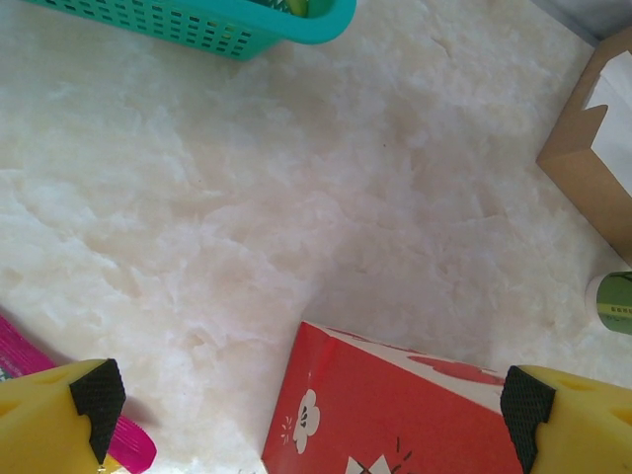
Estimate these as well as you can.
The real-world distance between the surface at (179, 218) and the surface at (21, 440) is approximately 9 in.
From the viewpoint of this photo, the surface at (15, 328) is 9 in away.
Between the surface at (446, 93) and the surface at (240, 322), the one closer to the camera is the surface at (240, 322).
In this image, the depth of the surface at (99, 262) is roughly 10 in.
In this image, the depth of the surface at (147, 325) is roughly 11 in.
